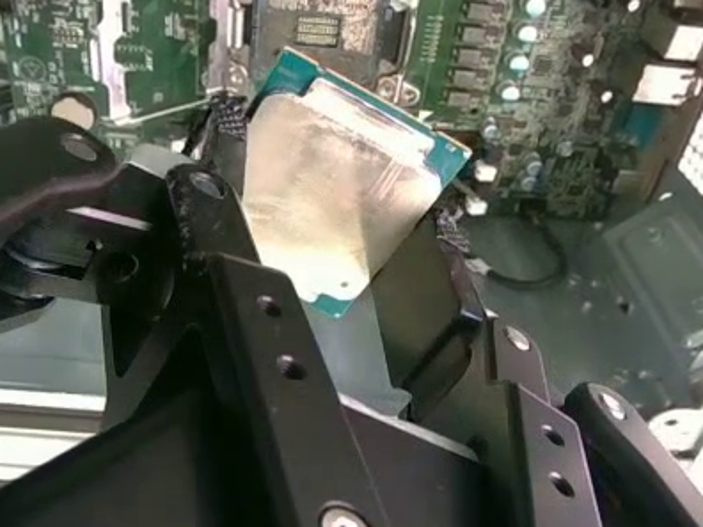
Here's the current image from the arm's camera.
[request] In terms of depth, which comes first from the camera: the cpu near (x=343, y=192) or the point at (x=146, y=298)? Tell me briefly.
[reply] The closer one is the point at (x=146, y=298).
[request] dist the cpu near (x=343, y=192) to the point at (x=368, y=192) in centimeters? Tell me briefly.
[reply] Straight line: 0.5 centimetres.
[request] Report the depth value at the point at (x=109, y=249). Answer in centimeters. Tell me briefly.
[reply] I'd say 10.3 centimetres.
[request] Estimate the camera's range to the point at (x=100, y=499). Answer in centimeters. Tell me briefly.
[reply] Close to 6.1 centimetres.
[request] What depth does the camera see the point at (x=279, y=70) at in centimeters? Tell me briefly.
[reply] Around 13.3 centimetres.
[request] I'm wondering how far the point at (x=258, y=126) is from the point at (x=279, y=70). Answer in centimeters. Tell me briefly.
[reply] That's roughly 1.2 centimetres.
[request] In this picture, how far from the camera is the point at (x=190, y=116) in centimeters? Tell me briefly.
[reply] Depth: 33.3 centimetres.
